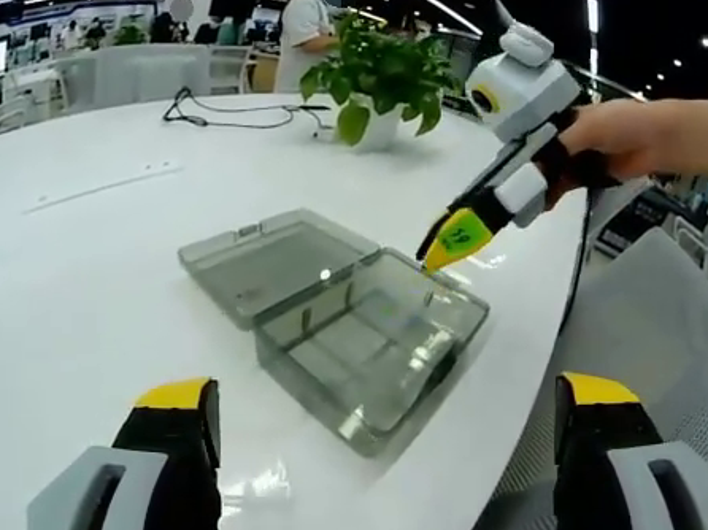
Range to the surface at column 207, row 78? Report lengths in inches.
Answer: 40.4 inches
Range to the box at column 369, row 316? Report lengths in inches.
Answer: 11.8 inches
Range to the surface at column 118, row 354? Report lengths in inches.
Answer: 8.0 inches
Range to the surface at column 384, row 402? Report lengths in inches.
Answer: 9.0 inches
Range to the surface at column 127, row 138? Report lengths in inches.
Answer: 21.6 inches
Range to the surface at column 373, row 121? Report lengths in inches.
Answer: 26.3 inches
